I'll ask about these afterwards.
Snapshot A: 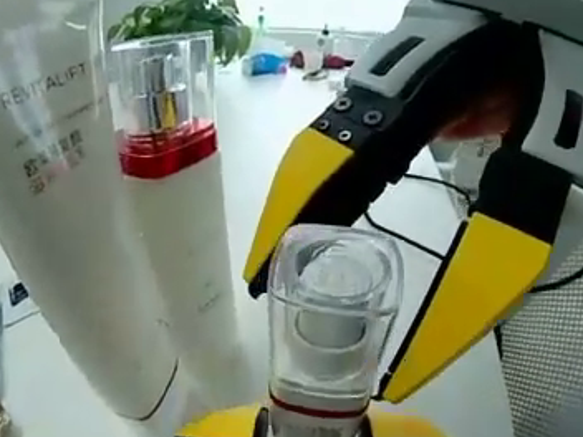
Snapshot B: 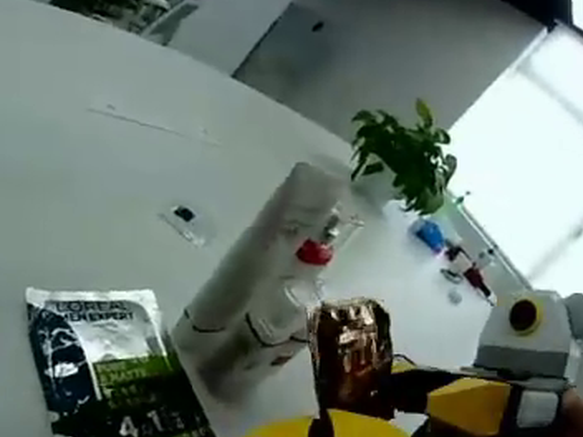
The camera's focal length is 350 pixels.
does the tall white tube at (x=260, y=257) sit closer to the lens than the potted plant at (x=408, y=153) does Yes
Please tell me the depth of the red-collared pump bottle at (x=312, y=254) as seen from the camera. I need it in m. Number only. 0.260
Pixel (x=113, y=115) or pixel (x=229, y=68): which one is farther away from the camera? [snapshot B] pixel (x=229, y=68)
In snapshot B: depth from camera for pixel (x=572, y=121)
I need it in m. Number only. 1.860
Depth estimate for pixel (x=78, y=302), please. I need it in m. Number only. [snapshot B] 0.230
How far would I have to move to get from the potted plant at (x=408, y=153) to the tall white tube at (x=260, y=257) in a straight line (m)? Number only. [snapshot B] 0.879
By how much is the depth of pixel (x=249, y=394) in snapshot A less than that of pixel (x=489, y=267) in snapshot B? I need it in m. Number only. 1.278
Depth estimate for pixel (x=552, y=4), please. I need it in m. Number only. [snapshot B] 1.924
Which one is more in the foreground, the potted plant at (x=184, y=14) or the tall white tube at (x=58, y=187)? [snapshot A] tall white tube
